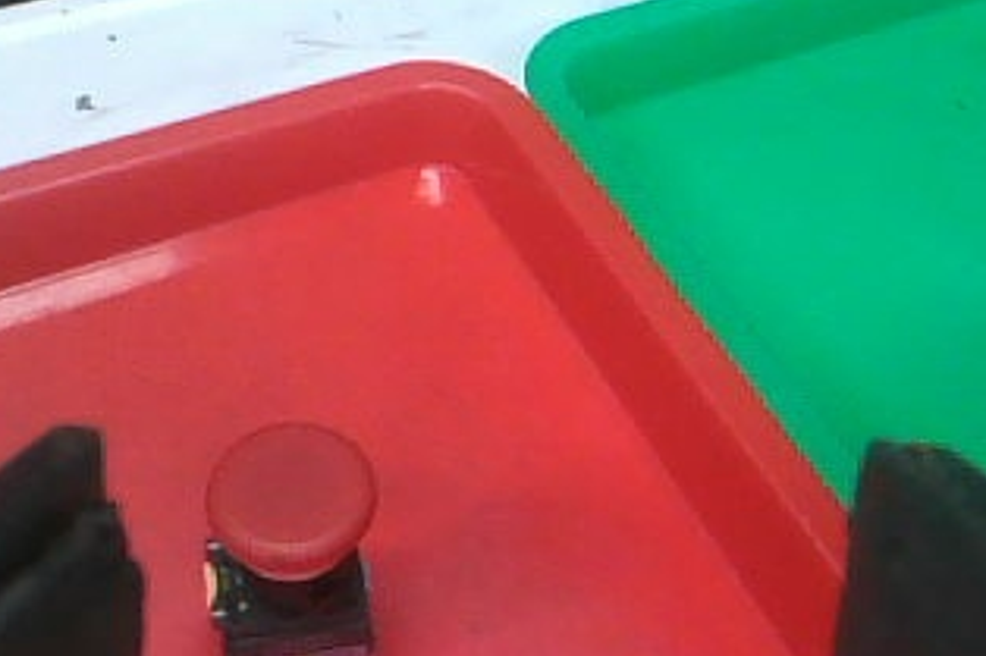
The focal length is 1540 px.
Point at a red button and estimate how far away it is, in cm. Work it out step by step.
Location: (296, 481)
Endpoints: (208, 502), (375, 502)
Span in the image = 375 − 208 = 167 px
True span ≈ 3.7 cm
Distance from the camera = focal length × true span / span in the image = 1540 × 3.7 / 167 = 34.1 cm
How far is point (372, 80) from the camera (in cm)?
51.6
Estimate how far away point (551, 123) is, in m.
0.511
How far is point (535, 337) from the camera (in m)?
0.480
